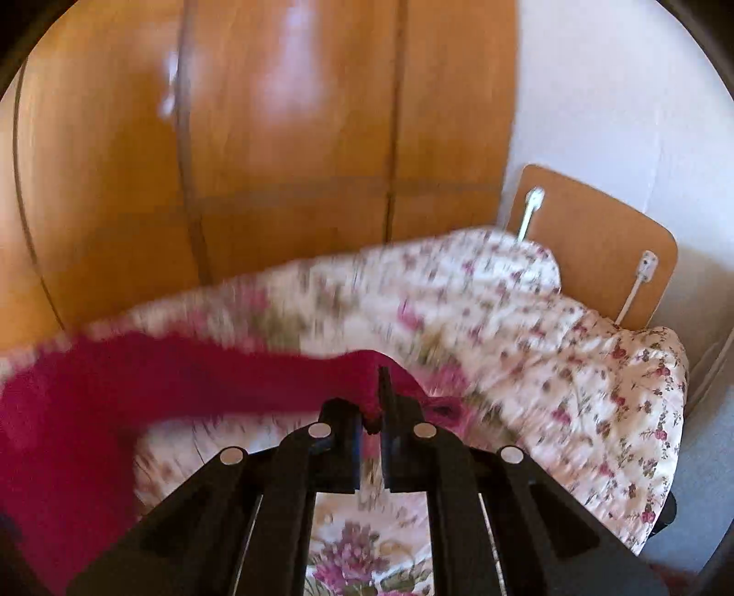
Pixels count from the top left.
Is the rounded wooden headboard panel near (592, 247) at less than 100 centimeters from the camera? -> yes
